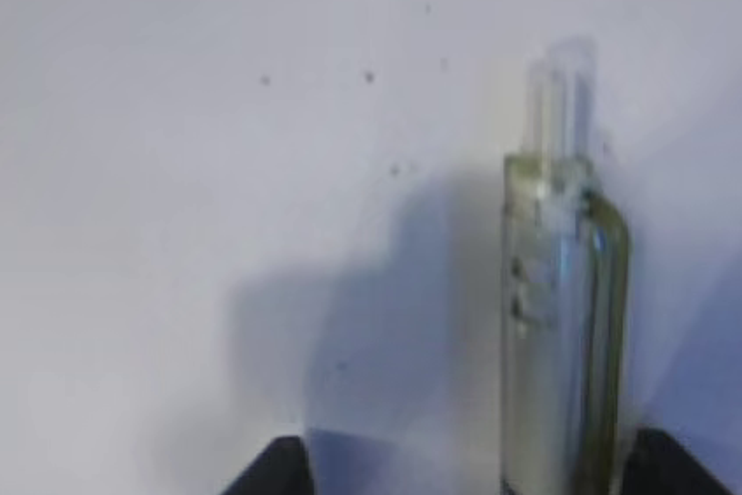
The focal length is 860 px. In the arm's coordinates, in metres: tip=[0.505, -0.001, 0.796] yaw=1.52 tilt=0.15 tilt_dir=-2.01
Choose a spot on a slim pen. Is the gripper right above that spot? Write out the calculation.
Slim pen: at (558, 418)
Going straight down, the gripper lands at: (463, 453)
Offset right in the image ≈ 0.013 m
Offset up in the image ≈ 0.011 m
Image right, in the arm's axes = (cos(yaw), sin(yaw)) = (cos(1.52), sin(1.52)) = (0.051, 0.999)
Image up, in the arm's axes = (-sin(yaw), cos(yaw)) = (-0.999, 0.051)
Move = offset right * image right + offset up * image up = 0.013 * (0.051, 0.999) + 0.011 * (-0.999, 0.051) = (-0.010, 0.014) m
Target = tip + move = (0.505, -0.001) + (-0.010, 0.014) = (0.495, 0.013) m
Distance to move = sqrt((-0.010)^2 + 0.014^2) = 0.017 m
Lined up (within 0.02 m)? 0.017 < 0.02, so yes
